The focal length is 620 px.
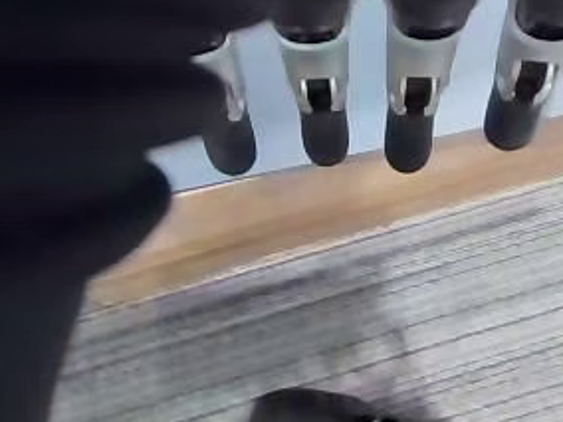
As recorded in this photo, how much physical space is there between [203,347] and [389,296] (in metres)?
0.174

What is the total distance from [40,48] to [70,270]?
2.8 centimetres

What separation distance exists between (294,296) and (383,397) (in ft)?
0.383

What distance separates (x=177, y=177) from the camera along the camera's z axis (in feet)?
1.361

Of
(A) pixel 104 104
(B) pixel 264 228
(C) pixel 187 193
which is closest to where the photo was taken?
(A) pixel 104 104

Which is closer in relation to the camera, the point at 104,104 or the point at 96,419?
the point at 104,104

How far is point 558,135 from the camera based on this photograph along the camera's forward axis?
18.42 inches

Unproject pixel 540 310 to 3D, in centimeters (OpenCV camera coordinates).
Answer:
(22.4, 8.6, 52.8)

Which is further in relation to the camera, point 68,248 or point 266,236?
point 266,236

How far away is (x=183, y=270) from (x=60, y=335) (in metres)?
0.487

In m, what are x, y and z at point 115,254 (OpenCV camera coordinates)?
(-0.022, 0.006, 0.084)

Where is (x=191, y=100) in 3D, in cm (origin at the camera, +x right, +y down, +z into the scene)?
(-1.1, -1.3, 7.5)

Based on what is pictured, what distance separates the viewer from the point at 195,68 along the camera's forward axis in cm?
7.4

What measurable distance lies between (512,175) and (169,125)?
0.506m

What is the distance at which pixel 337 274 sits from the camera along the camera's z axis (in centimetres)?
56.7

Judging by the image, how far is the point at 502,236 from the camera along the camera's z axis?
1.797 feet

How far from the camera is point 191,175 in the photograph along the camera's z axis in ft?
1.369

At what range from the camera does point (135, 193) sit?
7.6cm

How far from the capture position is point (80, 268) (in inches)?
3.22

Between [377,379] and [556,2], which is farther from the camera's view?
[377,379]

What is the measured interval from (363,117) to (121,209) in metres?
0.324

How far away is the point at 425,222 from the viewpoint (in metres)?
0.564

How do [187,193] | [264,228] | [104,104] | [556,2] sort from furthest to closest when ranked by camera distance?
1. [264,228]
2. [187,193]
3. [556,2]
4. [104,104]
